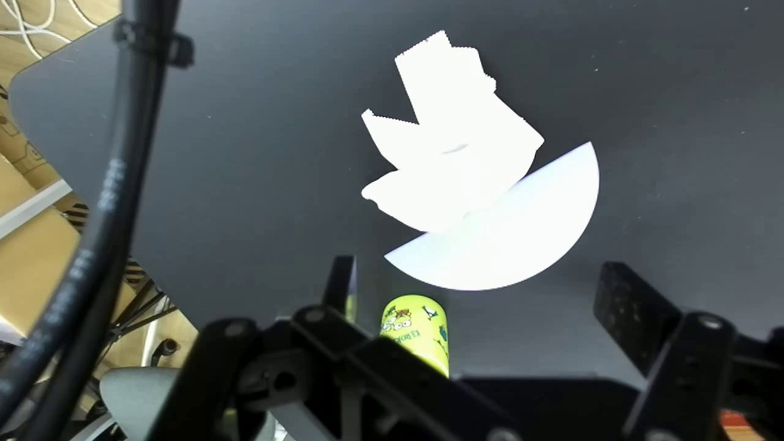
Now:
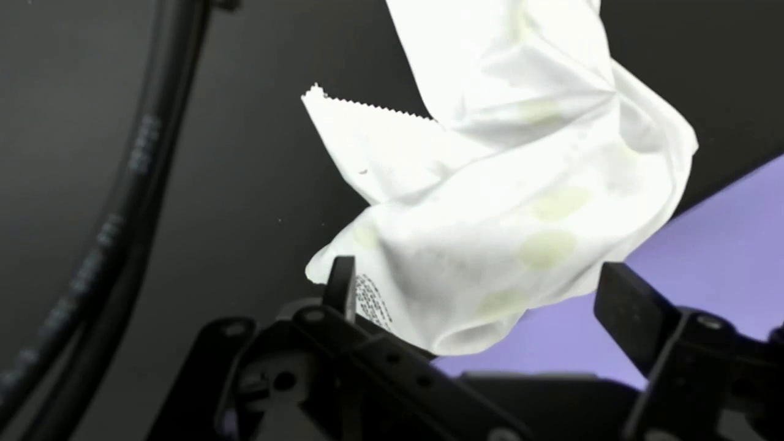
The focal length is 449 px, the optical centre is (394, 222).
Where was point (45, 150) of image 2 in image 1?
[240, 135]
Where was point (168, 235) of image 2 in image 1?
[296, 175]
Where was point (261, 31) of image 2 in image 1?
[344, 86]
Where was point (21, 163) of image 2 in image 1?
[229, 141]
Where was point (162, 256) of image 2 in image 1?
[293, 185]
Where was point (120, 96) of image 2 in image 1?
[277, 112]
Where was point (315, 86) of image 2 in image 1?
[368, 110]
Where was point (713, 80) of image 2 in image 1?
[550, 111]
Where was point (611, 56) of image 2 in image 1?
[504, 100]
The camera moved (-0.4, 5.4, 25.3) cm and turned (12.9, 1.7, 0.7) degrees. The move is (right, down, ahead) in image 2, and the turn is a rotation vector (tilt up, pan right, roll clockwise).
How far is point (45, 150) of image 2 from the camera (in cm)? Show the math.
Same point in image 1: (240, 135)
Lens distortion: small
Without the rotation = (240, 135) rotated by (-12.9, -1.7, -0.7) degrees = (227, 239)
Parallax in x = 227 − 45 = 182 px
Pixels from centre = 227 − 394 = -167 px
Depth = (focal length × move right − pixels from centre × move ahead) / parallax = (449 × (-0.4) − (-167) × 25.3) / 182 = (-179.6 − (-4225.1)) / 182 = 4045.5 / 182 = 22.2 cm
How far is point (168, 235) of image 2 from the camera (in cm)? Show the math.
Same point in image 1: (296, 175)
Lens distortion: small
Without the rotation = (296, 175) rotated by (-12.9, -1.7, -0.7) degrees = (282, 278)
Parallax in x = 282 − 168 = 114 px
Pixels from centre = 282 − 394 = -112 px
Depth = (focal length × move right − pixels from centre × move ahead) / parallax = (449 × (-0.4) − (-112) × 25.3) / 114 = (-179.6 − (-2833.6)) / 114 = 2654 / 114 = 23.3 cm
